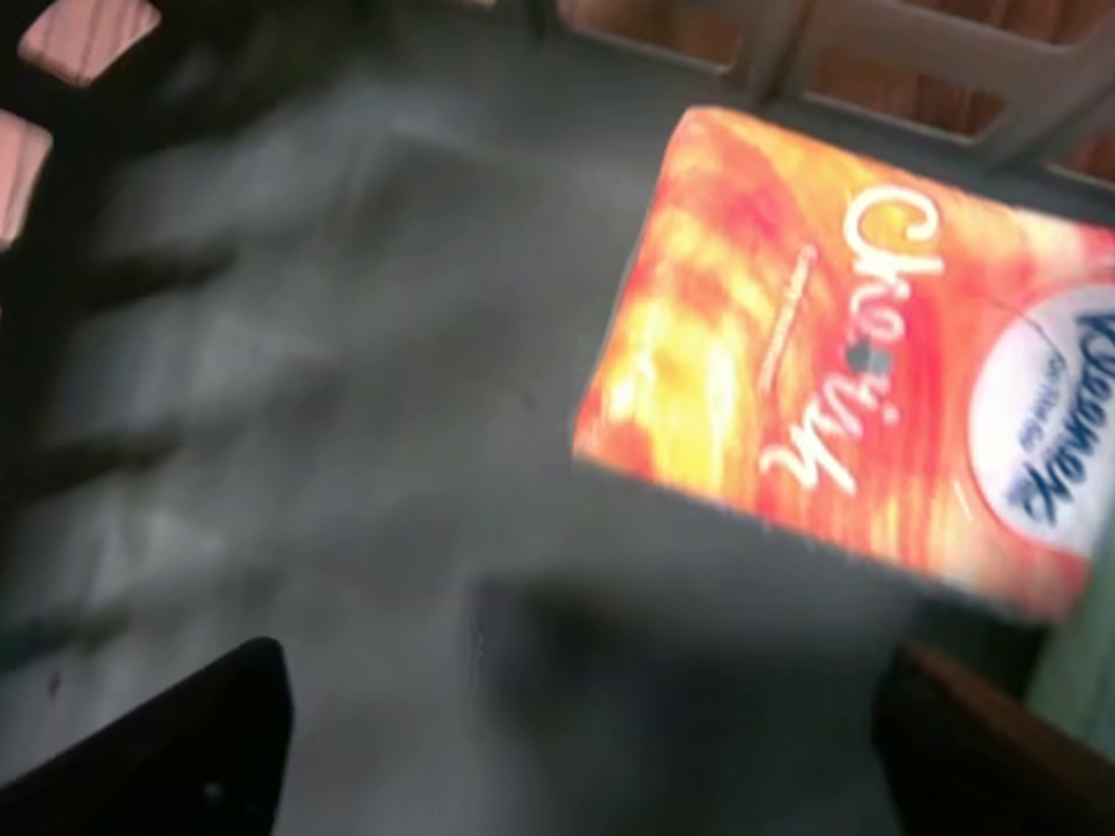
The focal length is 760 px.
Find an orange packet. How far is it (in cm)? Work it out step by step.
Pixel: (890, 344)
Edges: (820, 539), (945, 187)
Size in the image = √((945 − 820)² + (539 − 187)²) = 374 px
Real size ≈ 5.6 cm
Depth = focal length × real size / size in the image = 760 × 5.6 / 374 = 11.4 cm
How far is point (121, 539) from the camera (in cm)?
14.1
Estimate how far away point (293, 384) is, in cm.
13.8
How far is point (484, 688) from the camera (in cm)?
13.6
